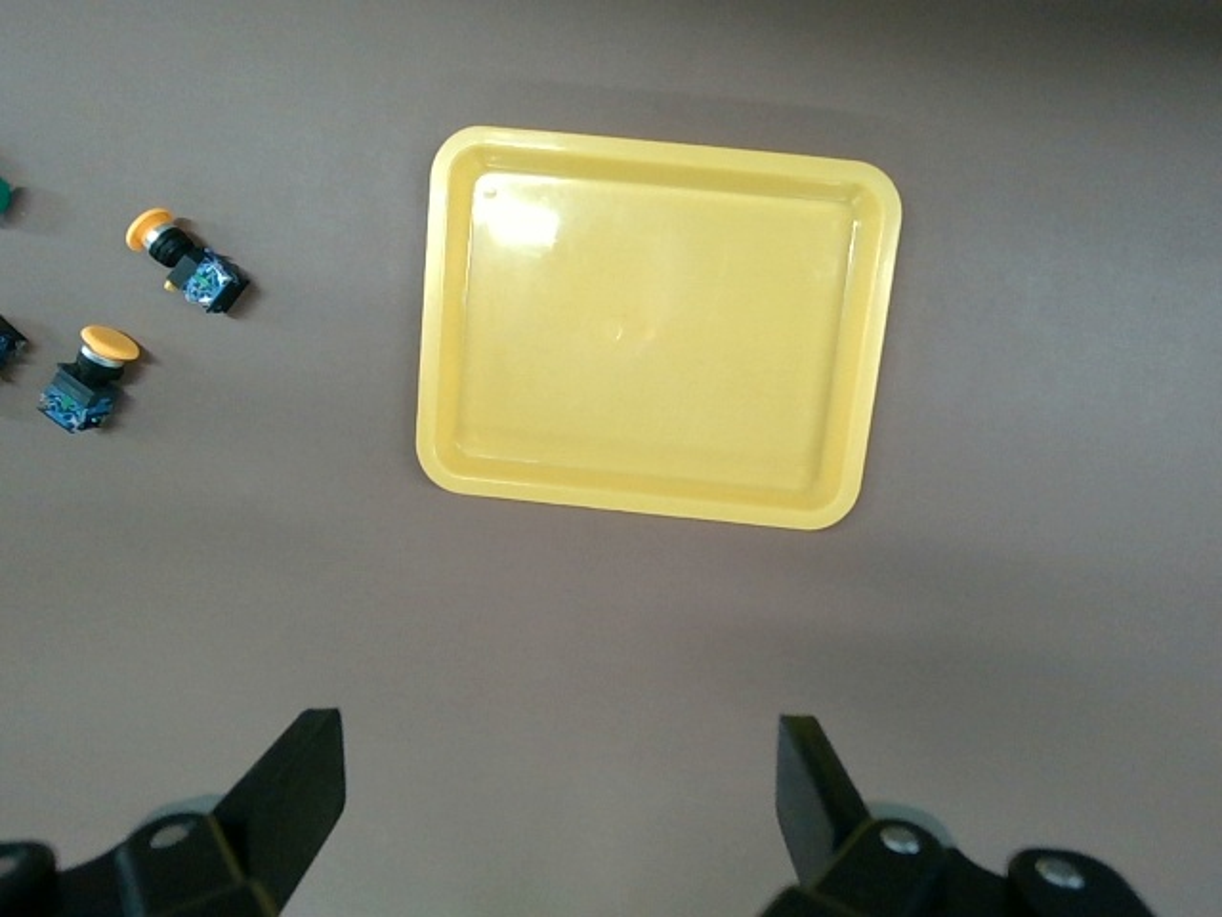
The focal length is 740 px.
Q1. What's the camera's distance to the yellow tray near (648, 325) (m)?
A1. 0.562 m

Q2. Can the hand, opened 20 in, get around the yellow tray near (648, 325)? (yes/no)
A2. yes

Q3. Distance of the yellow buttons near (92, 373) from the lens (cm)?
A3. 55.9 cm

